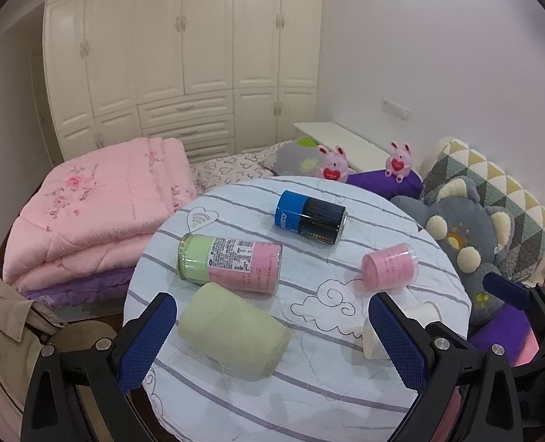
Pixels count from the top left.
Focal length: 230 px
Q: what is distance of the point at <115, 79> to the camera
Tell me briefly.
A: Looks like 48.0 inches.
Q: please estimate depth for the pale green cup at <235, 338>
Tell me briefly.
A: Roughly 7.7 inches from the viewpoint.
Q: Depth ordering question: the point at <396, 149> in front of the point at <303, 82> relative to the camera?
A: Yes.
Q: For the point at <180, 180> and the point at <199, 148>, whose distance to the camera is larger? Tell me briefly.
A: The more distant is the point at <199, 148>.
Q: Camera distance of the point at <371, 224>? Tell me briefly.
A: I'd estimate 16.7 inches.
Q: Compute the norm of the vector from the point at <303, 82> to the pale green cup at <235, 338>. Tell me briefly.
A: roughly 84.7 inches
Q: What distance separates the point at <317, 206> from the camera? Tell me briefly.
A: It's roughly 14.4 inches from the lens.
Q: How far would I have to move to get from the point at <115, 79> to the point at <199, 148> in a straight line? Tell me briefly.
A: Roughly 38.2 inches in a straight line.
